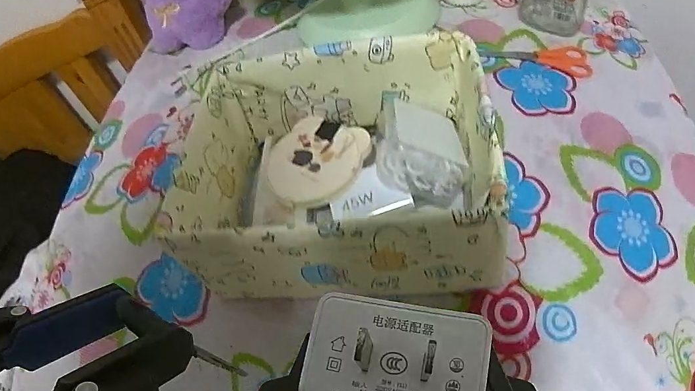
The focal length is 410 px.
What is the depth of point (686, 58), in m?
0.553
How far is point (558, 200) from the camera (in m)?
0.309
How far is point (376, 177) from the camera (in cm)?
28.8
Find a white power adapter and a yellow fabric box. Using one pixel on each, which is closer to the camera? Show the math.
White power adapter: at (393, 362), depth ≈ 8.4 cm
Yellow fabric box: at (250, 102), depth ≈ 30.7 cm
Comparison: 8.4 < 30.7
Answer: white power adapter
